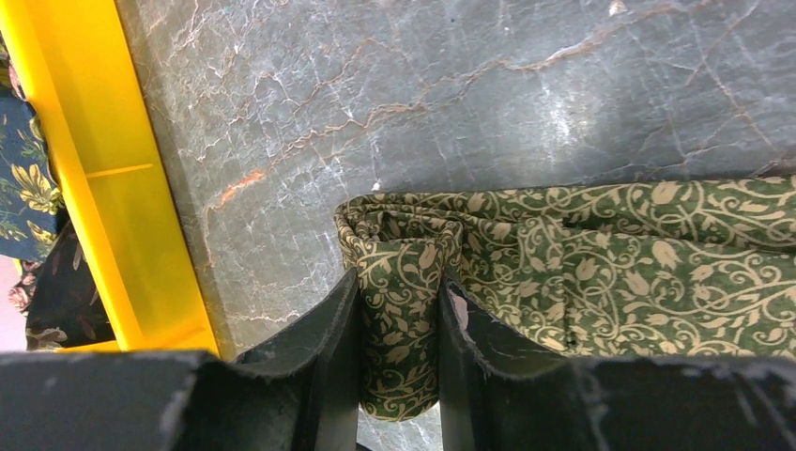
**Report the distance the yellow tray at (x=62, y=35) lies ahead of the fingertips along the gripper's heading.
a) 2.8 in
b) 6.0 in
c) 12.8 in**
b) 6.0 in

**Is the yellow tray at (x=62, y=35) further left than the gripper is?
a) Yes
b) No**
a) Yes

